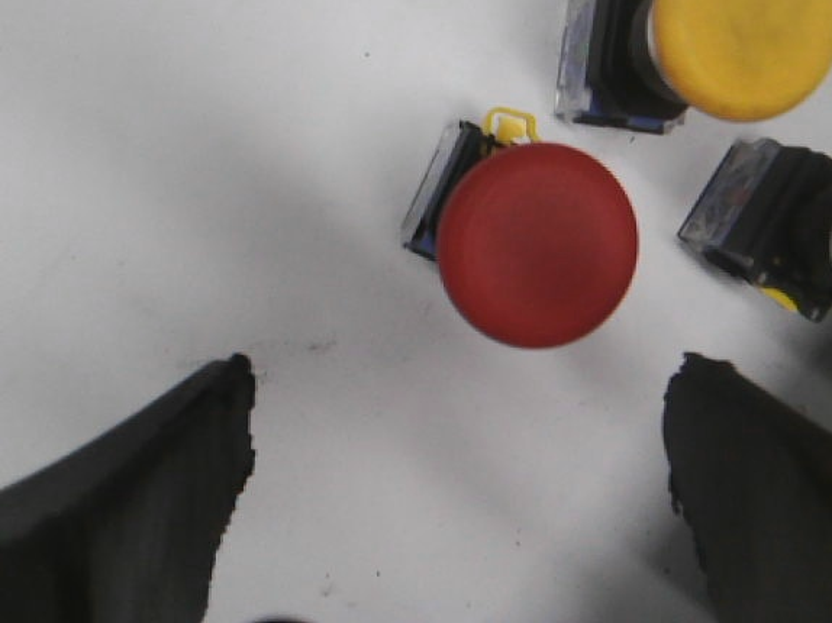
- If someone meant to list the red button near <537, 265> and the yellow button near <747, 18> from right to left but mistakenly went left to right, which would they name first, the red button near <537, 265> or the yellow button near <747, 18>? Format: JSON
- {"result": "the red button"}
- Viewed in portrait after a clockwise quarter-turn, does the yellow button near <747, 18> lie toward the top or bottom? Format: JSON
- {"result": "bottom"}
